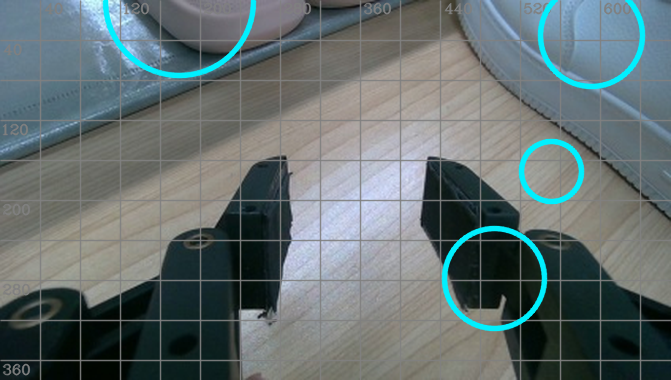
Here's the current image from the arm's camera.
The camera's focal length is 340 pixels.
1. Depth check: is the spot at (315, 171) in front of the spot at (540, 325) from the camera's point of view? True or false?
False.
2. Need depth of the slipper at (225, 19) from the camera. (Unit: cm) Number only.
19.0
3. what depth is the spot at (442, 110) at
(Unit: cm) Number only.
22.0
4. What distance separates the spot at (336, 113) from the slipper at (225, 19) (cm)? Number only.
8.0
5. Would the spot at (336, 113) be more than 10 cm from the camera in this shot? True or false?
True.
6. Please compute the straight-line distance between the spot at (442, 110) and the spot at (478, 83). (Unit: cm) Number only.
4.2
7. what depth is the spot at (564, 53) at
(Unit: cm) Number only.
21.4
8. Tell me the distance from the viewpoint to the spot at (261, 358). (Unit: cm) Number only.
13.9
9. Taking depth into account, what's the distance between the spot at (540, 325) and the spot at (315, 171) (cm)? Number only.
13.5
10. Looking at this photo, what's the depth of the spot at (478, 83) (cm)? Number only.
23.7
